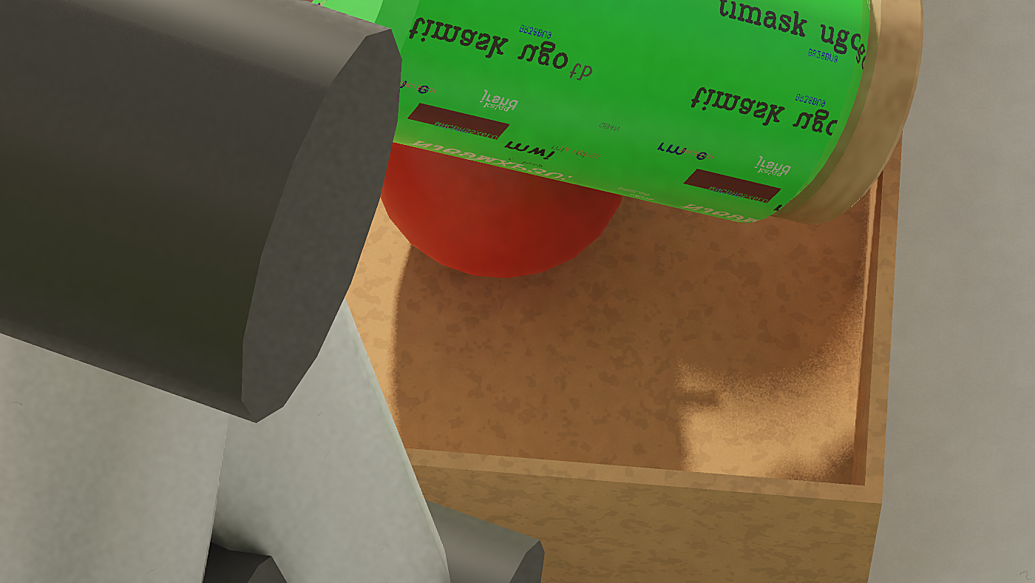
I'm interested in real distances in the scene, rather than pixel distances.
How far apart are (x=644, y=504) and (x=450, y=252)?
97mm

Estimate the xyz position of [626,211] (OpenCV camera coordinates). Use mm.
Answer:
(29, -21, 989)

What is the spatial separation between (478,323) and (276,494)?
0.402m

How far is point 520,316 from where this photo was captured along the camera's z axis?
97.5 cm

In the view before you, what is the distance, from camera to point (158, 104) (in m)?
0.457

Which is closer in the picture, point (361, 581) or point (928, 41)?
point (361, 581)

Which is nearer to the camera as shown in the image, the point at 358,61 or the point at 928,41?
the point at 358,61

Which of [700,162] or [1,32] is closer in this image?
[1,32]

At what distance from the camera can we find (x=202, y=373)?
466 mm

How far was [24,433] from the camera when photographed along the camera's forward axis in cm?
51.2

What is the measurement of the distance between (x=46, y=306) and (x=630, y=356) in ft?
1.671

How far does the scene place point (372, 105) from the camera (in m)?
0.482

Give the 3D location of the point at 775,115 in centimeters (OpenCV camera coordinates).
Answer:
(6.0, -4.1, 86.7)

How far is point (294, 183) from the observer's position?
17.99 inches

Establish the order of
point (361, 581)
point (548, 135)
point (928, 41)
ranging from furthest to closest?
point (928, 41)
point (548, 135)
point (361, 581)

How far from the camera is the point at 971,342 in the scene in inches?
38.34

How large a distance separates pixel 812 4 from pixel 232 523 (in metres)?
0.320

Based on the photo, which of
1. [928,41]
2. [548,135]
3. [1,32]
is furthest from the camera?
[928,41]

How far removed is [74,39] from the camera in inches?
18.15

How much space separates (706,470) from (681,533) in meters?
0.060

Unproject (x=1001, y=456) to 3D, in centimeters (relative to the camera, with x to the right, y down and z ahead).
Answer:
(12.4, 4.2, 95.9)

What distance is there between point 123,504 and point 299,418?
0.112ft

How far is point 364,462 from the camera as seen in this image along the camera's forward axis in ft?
1.944
